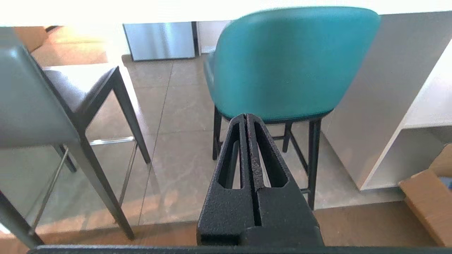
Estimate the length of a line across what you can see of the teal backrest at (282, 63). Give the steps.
Physical span ≈ 35.6 cm
Edge pixels: (213, 67), (362, 60)
Apparent span = √((362 - 213)² + (67 - 60)²) = 149 px
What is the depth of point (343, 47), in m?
0.492
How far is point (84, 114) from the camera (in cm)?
65.1
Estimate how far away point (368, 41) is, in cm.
50.0
